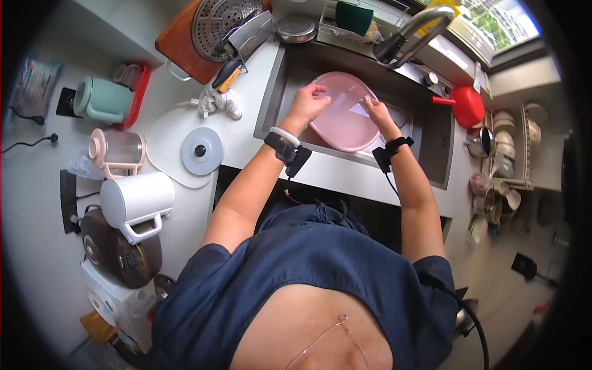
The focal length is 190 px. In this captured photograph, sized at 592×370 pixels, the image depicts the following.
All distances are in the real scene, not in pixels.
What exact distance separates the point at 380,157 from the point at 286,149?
0.252 m

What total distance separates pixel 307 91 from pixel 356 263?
1.096 feet

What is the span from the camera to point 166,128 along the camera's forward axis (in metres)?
0.539

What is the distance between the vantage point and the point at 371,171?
536 millimetres

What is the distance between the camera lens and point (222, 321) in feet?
0.456

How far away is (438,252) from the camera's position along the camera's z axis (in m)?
0.218

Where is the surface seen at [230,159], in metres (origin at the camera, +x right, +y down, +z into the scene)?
(-0.173, -0.058, 0.549)

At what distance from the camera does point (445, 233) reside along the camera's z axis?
1.954 ft

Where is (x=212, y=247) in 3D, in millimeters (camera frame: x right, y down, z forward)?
(-103, 93, 232)

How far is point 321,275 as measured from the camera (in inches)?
8.44

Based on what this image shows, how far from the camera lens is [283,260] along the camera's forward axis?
0.218m

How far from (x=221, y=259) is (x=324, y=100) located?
0.352m

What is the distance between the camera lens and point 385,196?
541mm

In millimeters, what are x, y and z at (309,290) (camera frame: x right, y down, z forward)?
(25, 130, 194)

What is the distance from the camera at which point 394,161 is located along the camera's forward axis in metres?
0.391

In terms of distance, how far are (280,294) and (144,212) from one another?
26.49 inches

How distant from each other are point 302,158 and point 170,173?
0.457m

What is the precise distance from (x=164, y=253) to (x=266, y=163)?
1.840 ft
